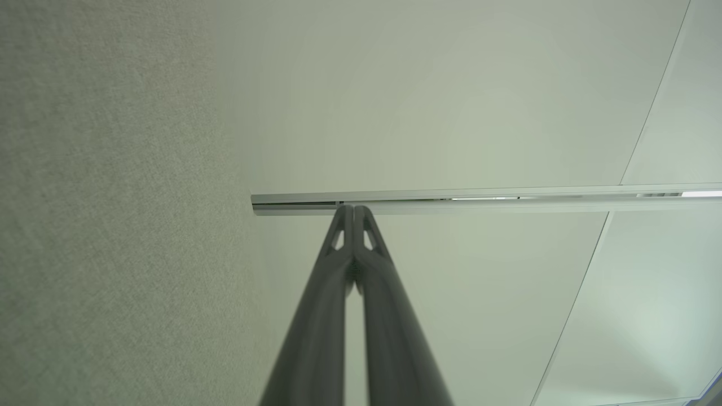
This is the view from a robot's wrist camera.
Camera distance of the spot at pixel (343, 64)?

605 millimetres

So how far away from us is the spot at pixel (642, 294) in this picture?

836 millimetres

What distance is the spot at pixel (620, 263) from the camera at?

816 millimetres

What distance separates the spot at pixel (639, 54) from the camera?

586 millimetres

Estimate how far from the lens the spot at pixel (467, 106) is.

641 millimetres

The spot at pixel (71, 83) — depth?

145 millimetres

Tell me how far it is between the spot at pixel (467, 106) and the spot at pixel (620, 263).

703 millimetres

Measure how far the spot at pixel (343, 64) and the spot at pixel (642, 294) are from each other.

1130 millimetres

